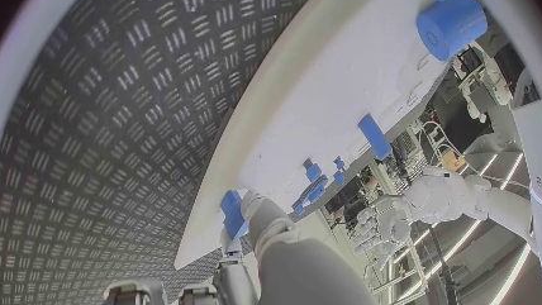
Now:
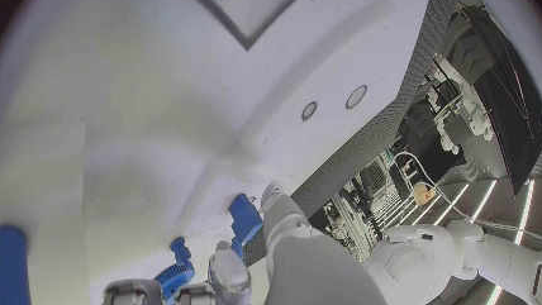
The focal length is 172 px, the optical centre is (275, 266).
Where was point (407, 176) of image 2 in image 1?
[435, 142]
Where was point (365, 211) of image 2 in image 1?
[400, 170]
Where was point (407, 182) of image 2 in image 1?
[435, 149]
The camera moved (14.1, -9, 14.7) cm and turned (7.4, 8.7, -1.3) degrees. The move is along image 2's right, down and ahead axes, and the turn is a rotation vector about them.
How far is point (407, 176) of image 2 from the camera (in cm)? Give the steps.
Same point in image 1: (435, 142)
Lens distortion: too large to triangulate
Estimated depth ≈ 286.9 cm
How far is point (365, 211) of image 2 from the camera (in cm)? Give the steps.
Same point in image 1: (400, 170)
Lens distortion: too large to triangulate
Estimated depth ≈ 67.6 cm
